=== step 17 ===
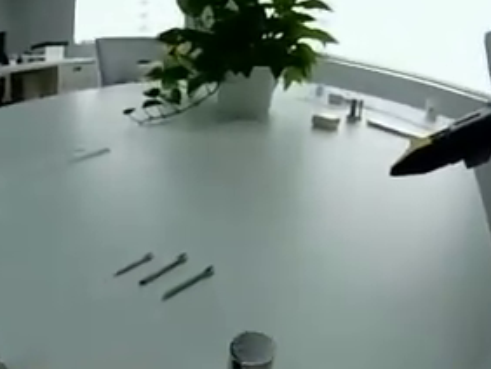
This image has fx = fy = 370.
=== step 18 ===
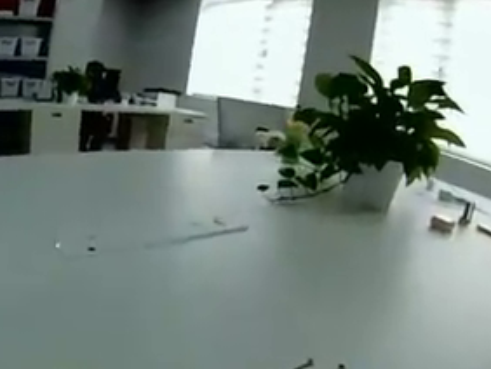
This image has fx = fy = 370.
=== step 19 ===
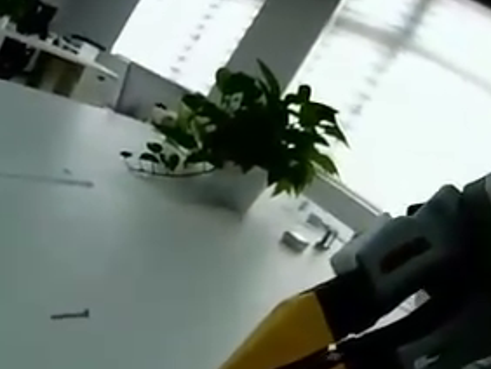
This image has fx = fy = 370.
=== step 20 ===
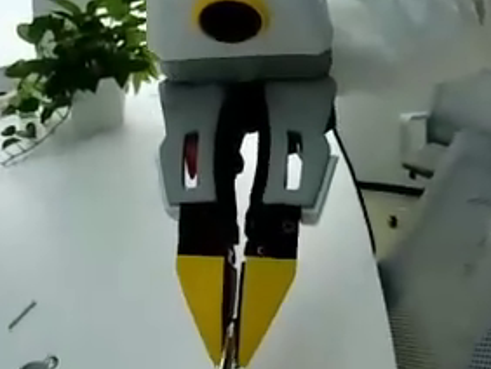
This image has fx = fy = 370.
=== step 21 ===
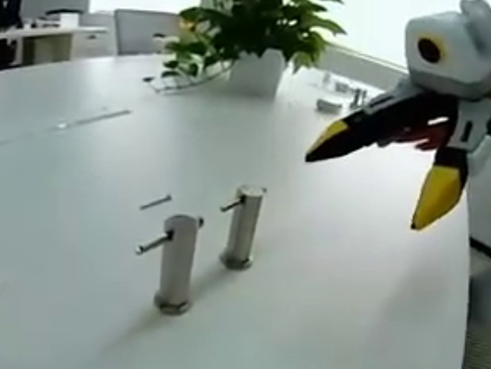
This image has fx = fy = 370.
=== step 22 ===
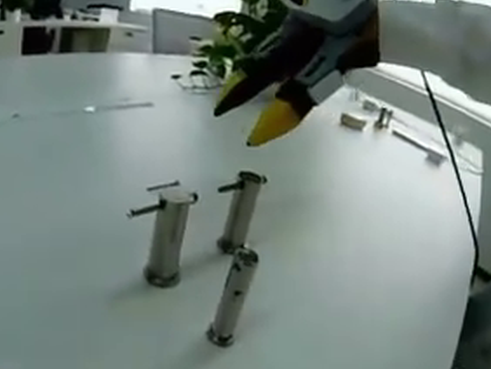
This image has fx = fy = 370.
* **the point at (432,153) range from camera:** 36.1 inches.
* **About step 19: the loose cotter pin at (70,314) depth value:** 10.9 inches.
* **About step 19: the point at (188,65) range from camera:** 132.6 inches.
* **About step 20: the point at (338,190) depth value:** 20.9 inches.
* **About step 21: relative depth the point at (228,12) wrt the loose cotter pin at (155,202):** 19.8 inches.
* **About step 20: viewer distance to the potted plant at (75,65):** 28.8 inches.
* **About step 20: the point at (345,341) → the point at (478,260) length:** 5.1 inches.
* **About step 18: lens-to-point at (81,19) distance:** 184.1 inches.
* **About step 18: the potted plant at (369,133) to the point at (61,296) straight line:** 27.9 inches.
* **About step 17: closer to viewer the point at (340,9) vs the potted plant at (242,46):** The potted plant at (242,46).
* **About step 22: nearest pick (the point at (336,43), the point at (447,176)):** The point at (336,43).
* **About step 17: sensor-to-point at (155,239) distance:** 13.0 inches.
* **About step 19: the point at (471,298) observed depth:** 5.4 inches.
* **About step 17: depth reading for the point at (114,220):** 13.9 inches.
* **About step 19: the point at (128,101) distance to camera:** 63.7 inches.
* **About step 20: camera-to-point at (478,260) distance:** 10.0 inches.
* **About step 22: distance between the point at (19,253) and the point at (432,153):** 38.4 inches.
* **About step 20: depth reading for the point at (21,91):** 27.1 inches.
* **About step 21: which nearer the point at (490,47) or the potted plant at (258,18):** The point at (490,47).
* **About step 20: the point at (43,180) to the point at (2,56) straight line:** 119.2 inches.
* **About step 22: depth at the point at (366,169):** 24.4 inches.
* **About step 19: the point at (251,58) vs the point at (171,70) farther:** The point at (171,70).
